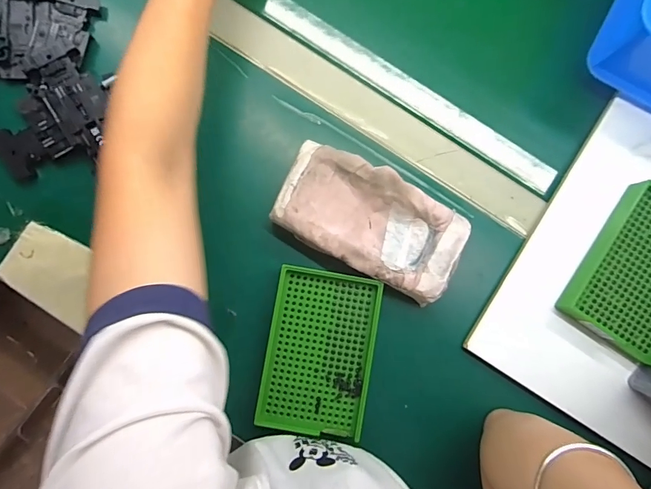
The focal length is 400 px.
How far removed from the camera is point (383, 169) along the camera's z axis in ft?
1.129

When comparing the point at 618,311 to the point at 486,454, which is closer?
the point at 486,454

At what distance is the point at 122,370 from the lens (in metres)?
0.184

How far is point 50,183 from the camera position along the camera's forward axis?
14.88 inches

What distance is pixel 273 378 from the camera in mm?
348

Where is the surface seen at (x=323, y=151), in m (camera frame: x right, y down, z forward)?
(-0.002, -0.081, 0.347)

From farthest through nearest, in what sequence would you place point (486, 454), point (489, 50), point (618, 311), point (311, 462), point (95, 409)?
point (489, 50) → point (618, 311) → point (486, 454) → point (311, 462) → point (95, 409)

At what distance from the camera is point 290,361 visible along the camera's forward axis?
351 millimetres

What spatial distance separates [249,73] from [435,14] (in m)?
0.278

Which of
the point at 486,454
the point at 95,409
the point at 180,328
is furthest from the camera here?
the point at 486,454

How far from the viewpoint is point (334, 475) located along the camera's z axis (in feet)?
0.788

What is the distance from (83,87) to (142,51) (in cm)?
13.2

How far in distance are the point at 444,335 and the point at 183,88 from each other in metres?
0.299

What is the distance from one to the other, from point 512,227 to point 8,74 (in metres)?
0.495

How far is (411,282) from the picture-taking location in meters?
0.339

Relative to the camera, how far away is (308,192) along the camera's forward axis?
1.151ft

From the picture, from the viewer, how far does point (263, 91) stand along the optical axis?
0.380 m

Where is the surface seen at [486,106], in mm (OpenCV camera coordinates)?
(211, -181, 521)

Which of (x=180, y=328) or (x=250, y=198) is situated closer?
(x=180, y=328)

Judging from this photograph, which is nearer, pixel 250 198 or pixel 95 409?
pixel 95 409

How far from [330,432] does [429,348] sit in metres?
0.116

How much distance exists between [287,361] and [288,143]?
7.95 inches

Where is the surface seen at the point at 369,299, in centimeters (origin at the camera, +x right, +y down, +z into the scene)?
(4.0, 5.0, 35.8)
